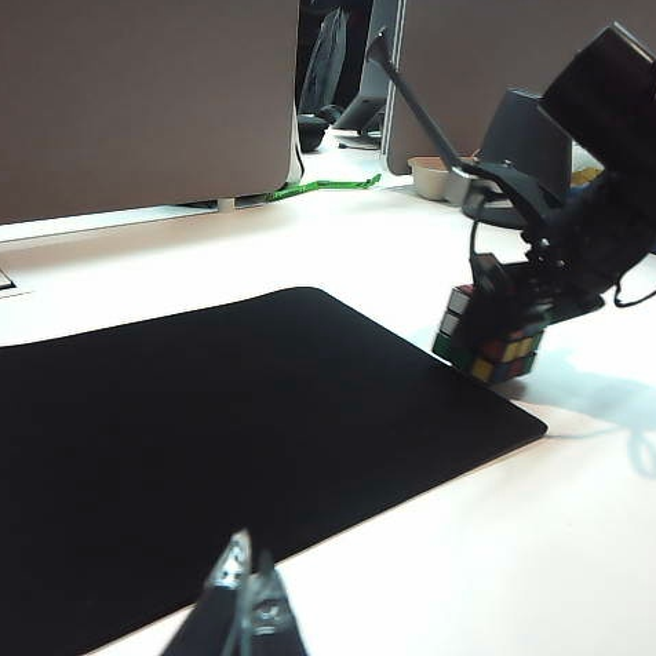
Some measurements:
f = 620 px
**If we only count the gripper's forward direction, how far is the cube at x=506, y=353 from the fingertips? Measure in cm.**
31.5 cm forward.

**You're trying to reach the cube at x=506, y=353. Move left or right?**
Easy: right.

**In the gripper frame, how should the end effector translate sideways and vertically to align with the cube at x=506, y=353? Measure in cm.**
It's 14.6 cm right and 15.2 cm down.

